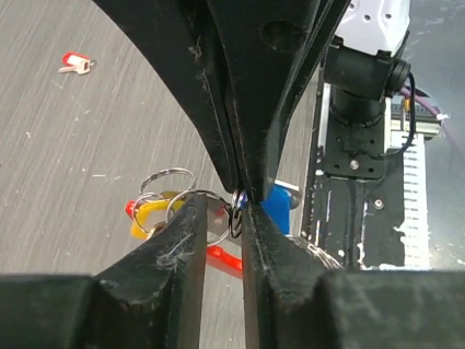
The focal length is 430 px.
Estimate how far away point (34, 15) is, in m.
0.73
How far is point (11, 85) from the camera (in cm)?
65.8
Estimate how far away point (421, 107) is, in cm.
54.5
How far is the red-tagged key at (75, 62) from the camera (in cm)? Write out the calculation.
True size ~ 4.9 cm
Endpoints: (62, 61), (92, 65)
Size in the image = sqrt((92 - 62)**2 + (65 - 61)**2) = 30 px
Depth = focal length * true size / size in the image = 430 * 4.9 / 30 = 70.2 cm
